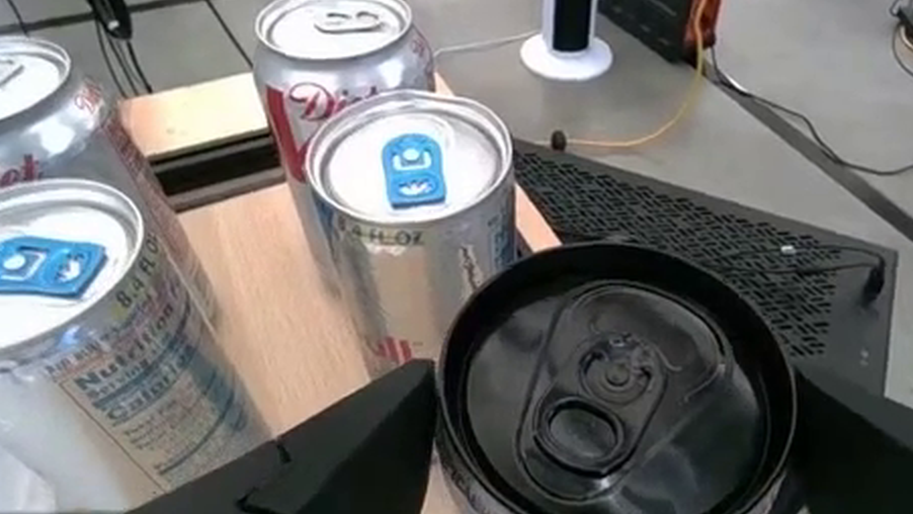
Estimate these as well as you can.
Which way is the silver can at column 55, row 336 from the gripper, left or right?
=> Left.
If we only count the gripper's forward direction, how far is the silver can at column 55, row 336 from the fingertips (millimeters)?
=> 23 millimeters.
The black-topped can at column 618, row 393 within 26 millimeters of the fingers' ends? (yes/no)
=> Yes.
